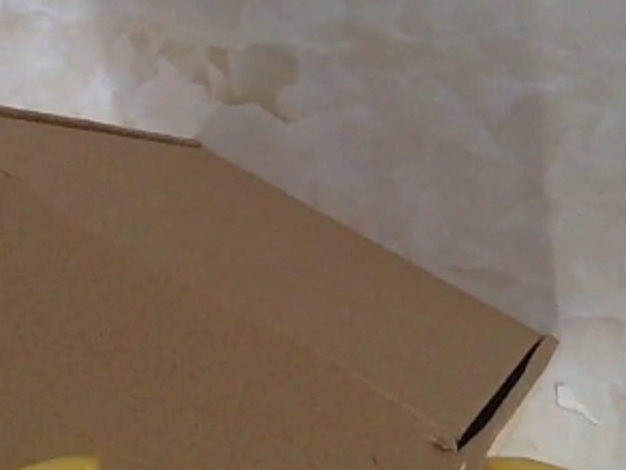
Question: How far does the camera sit from pixel column 545, row 129?
1: 278 mm 2: 601 mm
Answer: 1

Question: How far does the camera sit from pixel column 430, row 116?
1: 292 mm 2: 77 mm 3: 150 mm
Answer: 1

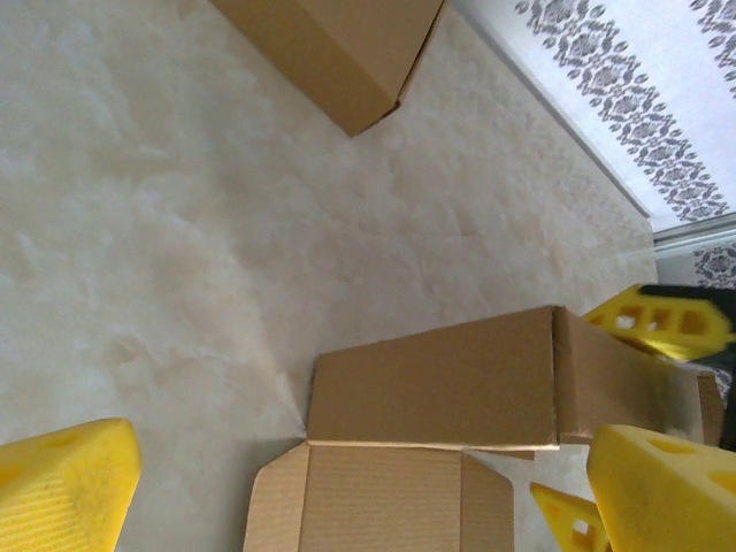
Question: How far does the camera sit from pixel column 350, row 117?
1: 327 mm 2: 621 mm
Answer: 1

Question: How far does the camera sit from pixel column 614, row 184?
1: 152 mm 2: 328 mm 3: 707 mm 4: 1523 mm
Answer: 3

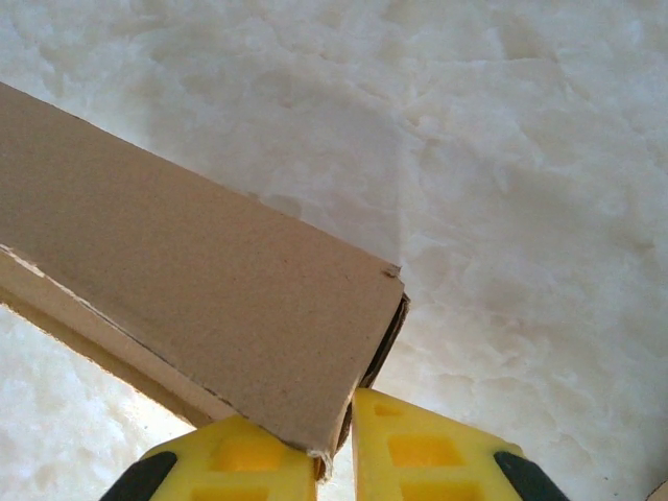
Question: How far does the camera sit from pixel column 633, row 129?
1: 245 mm 2: 145 mm 3: 86 mm
Answer: 1

Question: How far does the camera sit from pixel column 30, row 79?
1: 2760 mm 2: 1339 mm 3: 649 mm 4: 315 mm
Answer: 4

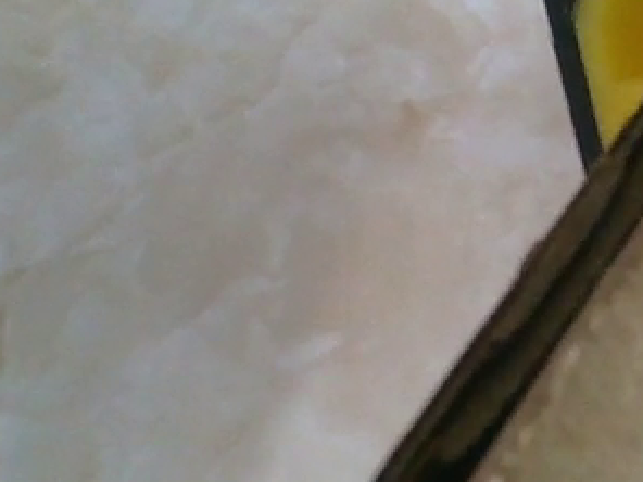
Question: How far does the camera sit from pixel column 448, row 244?
1: 120 mm 2: 84 mm 3: 172 mm 4: 247 mm
Answer: 4

Question: How far does the camera sit from pixel column 166, row 103?
1: 134 mm 2: 589 mm 3: 281 mm
Answer: 3

